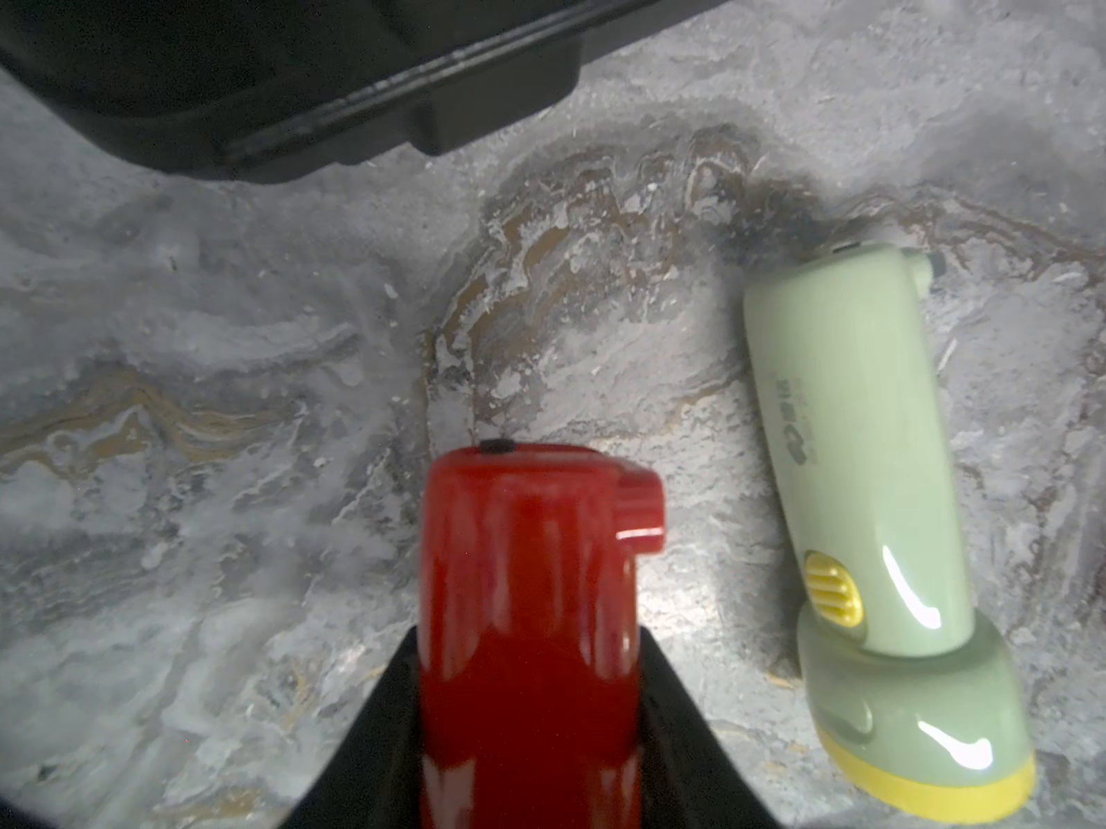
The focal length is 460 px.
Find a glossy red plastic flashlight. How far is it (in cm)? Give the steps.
Pixel: (540, 519)
Opposite edges: (417, 632), (638, 643)
Size in the image = √((638 − 417)² + (643 − 632)²) = 221 px
Real size ≈ 3.4 cm
Distance = focal length × real size ÷ size in the image = 460 × 3.4 ÷ 221 = 7.1 cm
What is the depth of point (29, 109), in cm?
10.5
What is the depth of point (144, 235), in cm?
11.1
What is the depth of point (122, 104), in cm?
6.3
